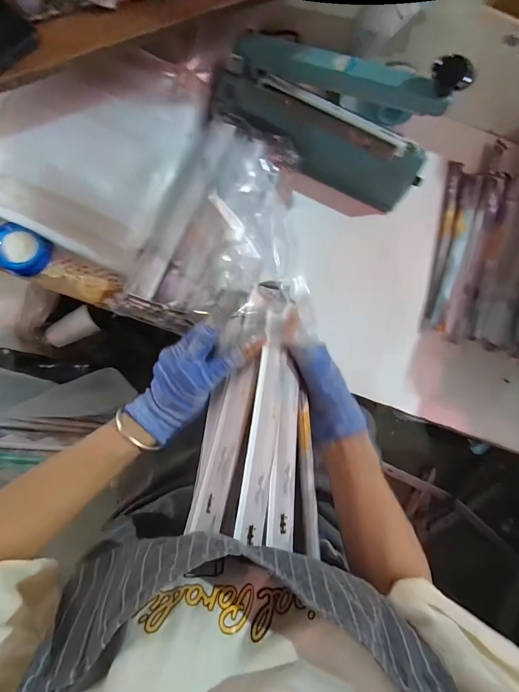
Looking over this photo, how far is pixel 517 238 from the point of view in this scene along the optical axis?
0.53 metres

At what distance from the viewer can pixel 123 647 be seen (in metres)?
0.17

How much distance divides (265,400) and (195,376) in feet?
0.23

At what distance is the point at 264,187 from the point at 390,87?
0.19m

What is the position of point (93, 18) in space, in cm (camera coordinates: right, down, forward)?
(-18.1, -35.8, 37.5)

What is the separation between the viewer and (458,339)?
518 mm

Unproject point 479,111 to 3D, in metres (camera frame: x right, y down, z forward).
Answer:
(0.383, -0.408, 0.597)

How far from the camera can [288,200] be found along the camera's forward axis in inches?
20.35

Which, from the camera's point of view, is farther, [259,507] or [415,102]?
[415,102]

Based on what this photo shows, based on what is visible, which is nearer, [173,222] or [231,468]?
[231,468]

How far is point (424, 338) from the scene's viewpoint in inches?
20.39

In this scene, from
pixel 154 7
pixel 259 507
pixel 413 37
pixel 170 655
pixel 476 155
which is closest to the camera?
pixel 170 655

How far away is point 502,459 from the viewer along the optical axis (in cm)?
104.2

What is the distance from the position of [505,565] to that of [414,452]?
38.6cm

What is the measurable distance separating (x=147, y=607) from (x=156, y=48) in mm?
602

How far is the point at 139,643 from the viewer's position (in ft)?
0.56

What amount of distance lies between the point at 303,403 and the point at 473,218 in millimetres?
444

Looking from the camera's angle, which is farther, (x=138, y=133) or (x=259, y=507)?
(x=138, y=133)

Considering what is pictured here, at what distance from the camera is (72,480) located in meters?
0.32

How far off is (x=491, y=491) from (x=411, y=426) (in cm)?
35.6

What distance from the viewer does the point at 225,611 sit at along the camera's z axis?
19.9cm

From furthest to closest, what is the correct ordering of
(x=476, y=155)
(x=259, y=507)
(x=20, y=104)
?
(x=476, y=155)
(x=20, y=104)
(x=259, y=507)

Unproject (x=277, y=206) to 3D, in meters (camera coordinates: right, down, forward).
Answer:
(0.026, -0.205, 0.502)
